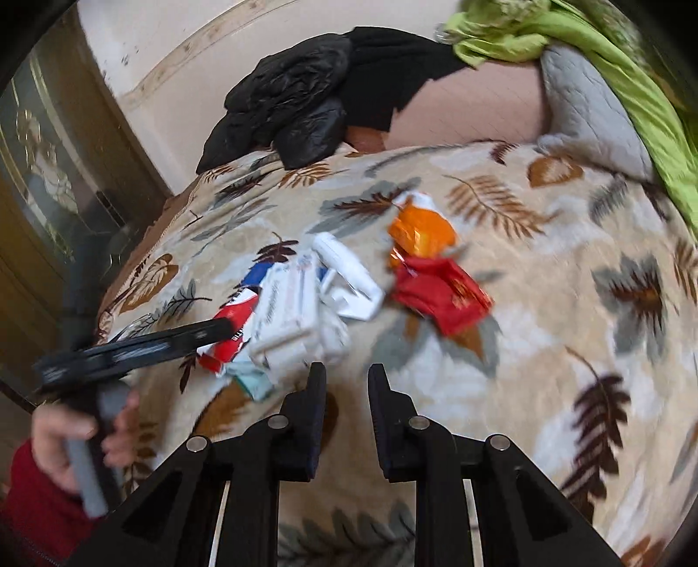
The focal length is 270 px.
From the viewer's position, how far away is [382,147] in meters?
0.512

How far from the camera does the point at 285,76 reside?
0.434m

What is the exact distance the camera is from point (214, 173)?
0.597 metres

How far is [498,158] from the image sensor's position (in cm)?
35.7

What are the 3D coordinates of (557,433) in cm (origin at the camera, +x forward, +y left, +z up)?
(12.2, -14.5, -9.0)

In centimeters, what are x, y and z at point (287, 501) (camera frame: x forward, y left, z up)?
(14.8, 4.0, -14.2)

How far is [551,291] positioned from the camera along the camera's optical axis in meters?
0.191

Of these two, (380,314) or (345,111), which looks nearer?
(380,314)

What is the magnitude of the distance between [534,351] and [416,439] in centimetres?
16.0

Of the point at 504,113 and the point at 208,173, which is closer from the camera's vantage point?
the point at 504,113

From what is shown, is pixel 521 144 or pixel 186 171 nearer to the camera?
pixel 521 144

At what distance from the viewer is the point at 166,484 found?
0.047 metres

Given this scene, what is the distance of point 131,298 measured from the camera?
0.398m

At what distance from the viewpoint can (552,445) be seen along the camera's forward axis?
4.68 inches

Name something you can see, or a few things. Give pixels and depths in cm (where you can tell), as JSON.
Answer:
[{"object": "grey quilted pillow", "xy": [585, 109]}, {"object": "black crumpled garment", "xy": [297, 96], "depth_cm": 44.4}, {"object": "red wrapper", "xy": [441, 292], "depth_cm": 20.1}, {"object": "red sleeve", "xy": [31, 502]}, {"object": "orange wrapper", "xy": [419, 231], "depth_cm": 21.5}, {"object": "green cloth", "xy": [611, 74]}]

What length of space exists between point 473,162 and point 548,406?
0.389m

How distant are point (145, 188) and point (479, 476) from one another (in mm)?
1279

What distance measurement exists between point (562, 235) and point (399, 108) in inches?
16.56
